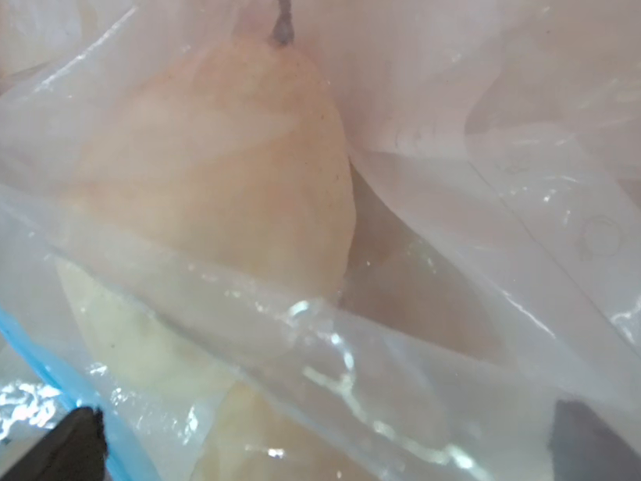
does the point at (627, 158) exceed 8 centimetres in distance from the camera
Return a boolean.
true
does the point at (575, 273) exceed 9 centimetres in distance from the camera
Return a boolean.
true
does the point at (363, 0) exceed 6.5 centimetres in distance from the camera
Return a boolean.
true
